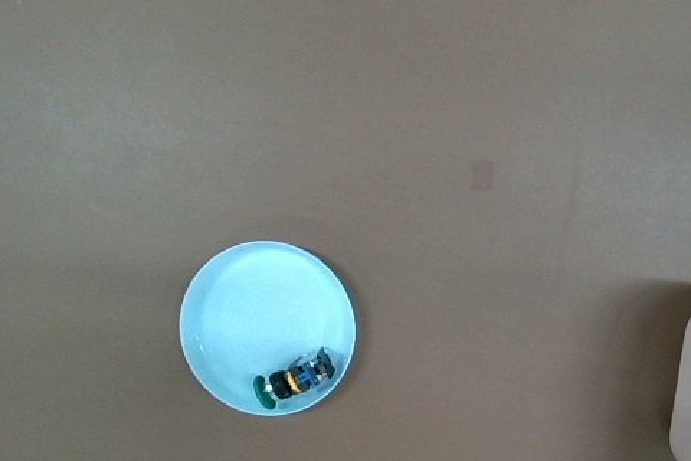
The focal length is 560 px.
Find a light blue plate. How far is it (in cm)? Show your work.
Location: (262, 304)
Edges: (180, 328), (354, 328)
Apparent size = 354 - 180 = 174 px
Actual size ≈ 18.3 cm
Depth = focal length × actual size / apparent size = 560 × 18.3 / 174 = 58.9 cm
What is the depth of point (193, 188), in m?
0.582
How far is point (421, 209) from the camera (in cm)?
57.7
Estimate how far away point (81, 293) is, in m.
0.598
